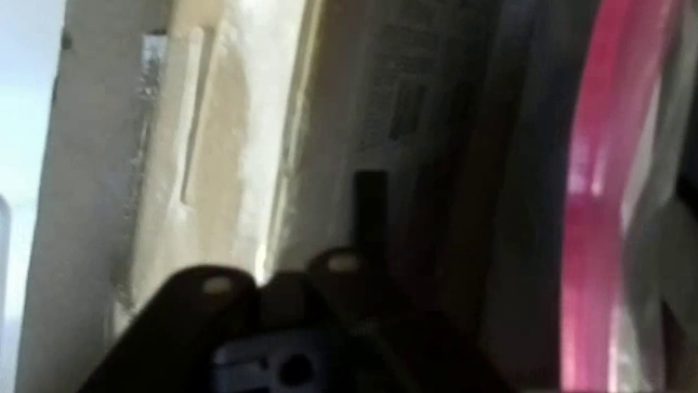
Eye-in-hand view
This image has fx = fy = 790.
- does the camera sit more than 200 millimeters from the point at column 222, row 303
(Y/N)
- N
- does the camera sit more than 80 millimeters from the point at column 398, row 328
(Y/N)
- Y
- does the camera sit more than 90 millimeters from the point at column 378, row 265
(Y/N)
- Y
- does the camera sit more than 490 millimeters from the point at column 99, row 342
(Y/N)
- N
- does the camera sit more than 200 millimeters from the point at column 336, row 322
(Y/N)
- N
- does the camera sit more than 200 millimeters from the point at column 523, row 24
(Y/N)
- Y
